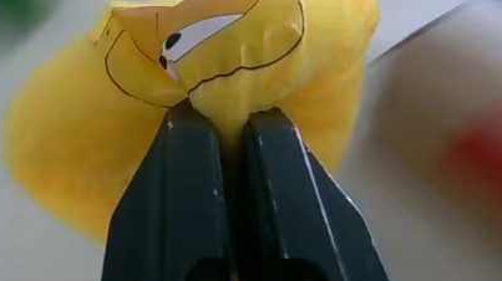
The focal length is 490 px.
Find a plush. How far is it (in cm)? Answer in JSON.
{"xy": [275, 35], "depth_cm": 8.3}
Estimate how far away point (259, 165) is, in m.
0.07
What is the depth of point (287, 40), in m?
0.08
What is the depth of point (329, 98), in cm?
9.6
